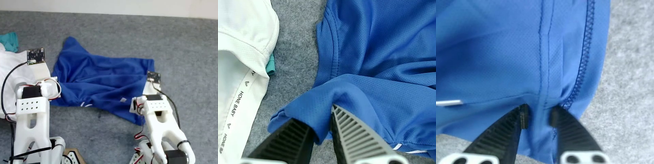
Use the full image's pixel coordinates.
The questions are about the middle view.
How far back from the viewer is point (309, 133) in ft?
0.348

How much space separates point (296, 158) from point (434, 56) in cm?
17.1

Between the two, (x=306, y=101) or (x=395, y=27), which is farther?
(x=395, y=27)

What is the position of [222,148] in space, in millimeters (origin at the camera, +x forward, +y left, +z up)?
(184, 102, -65)

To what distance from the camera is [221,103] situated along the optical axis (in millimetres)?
181

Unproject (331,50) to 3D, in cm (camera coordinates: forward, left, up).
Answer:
(19.5, -0.5, 3.3)

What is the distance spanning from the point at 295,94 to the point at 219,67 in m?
0.075

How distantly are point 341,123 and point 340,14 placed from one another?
0.131 meters

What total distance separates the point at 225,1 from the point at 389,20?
15.9 cm

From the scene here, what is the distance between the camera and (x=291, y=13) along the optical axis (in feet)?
0.643

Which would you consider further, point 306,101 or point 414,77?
point 414,77

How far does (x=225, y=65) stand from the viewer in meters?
0.173

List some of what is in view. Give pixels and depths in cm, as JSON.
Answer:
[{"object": "white shirt", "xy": [229, 19], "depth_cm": 16.7}]

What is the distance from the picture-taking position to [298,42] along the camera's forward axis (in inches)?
7.74

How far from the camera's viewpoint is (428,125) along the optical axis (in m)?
0.180

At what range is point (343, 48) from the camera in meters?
0.195

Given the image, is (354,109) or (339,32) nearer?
(354,109)

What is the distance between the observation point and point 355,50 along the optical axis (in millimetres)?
190
